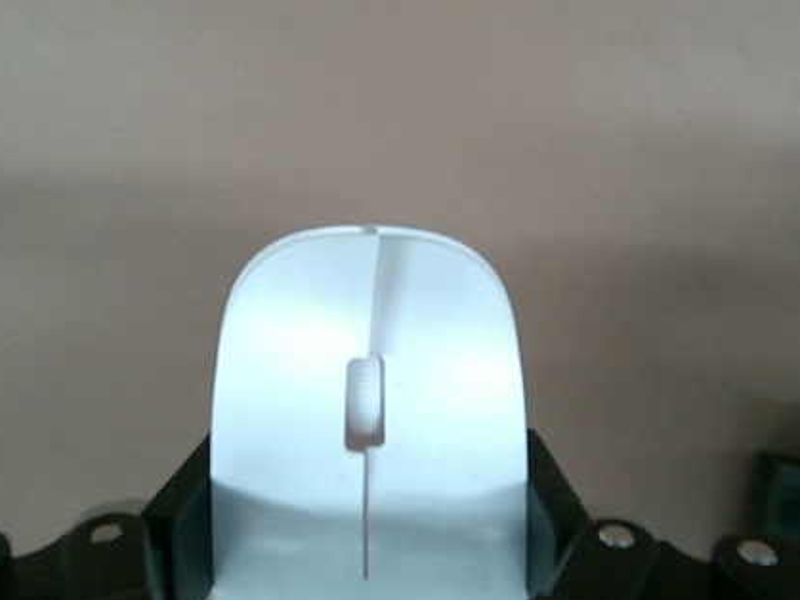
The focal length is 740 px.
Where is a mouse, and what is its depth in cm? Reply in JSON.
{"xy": [367, 455], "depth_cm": 12.5}
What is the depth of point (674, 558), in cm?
11.2
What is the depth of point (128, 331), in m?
0.268
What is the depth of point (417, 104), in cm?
25.6
